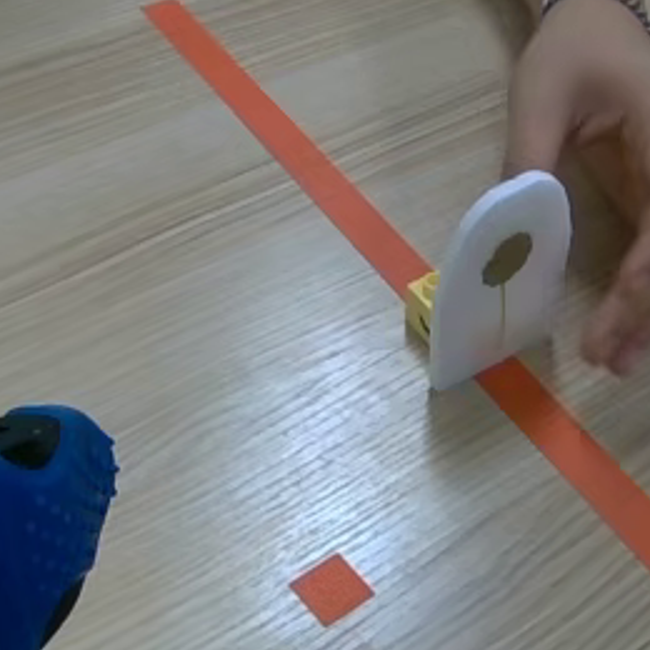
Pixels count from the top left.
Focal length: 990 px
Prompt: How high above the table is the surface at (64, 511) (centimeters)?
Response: It's 20.1 centimeters up.

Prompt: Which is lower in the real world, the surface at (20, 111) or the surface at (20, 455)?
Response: It's the surface at (20, 111).

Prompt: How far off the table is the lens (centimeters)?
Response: The camera is at 29.3 centimeters.

